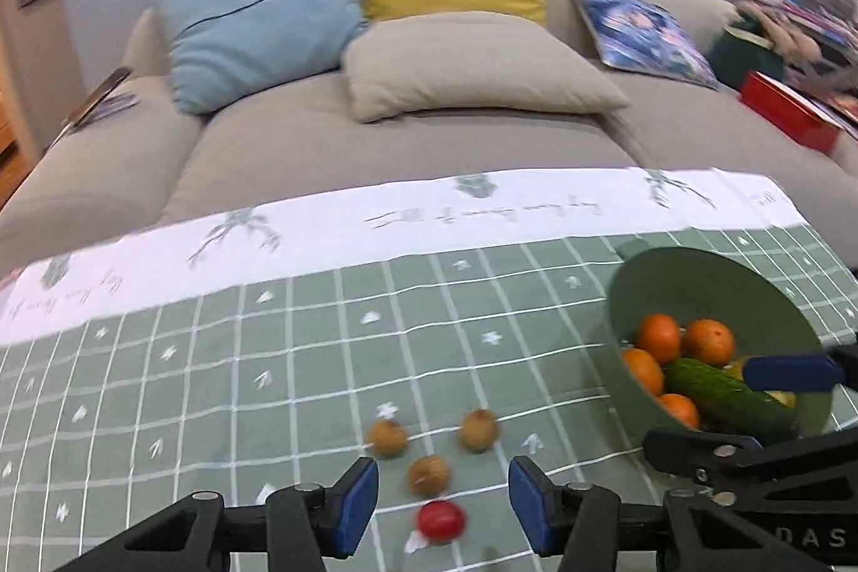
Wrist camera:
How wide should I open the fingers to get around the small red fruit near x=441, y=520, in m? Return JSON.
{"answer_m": 0.031}
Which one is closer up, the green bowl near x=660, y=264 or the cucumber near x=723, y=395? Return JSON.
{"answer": "cucumber"}
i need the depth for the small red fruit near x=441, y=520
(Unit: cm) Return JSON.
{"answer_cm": 26.6}
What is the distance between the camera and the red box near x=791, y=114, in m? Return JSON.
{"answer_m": 0.750}
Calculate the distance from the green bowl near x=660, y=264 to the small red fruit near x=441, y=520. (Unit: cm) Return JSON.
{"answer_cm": 26.4}
